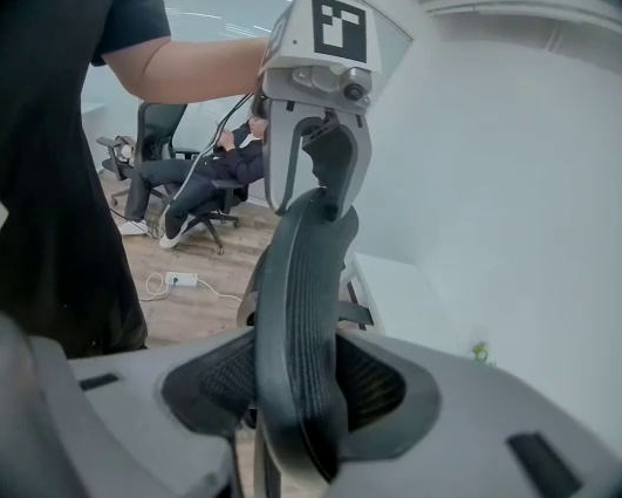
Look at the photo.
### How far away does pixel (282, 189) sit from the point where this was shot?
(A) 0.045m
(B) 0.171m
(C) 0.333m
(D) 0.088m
B

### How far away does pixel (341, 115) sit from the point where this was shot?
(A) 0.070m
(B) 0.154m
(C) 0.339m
B

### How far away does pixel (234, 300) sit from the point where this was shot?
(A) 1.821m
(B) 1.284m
B

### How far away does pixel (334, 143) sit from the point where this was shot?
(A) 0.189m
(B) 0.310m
A

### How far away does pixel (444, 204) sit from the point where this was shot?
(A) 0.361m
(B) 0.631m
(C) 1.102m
C

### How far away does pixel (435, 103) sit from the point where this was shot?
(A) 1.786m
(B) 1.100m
B

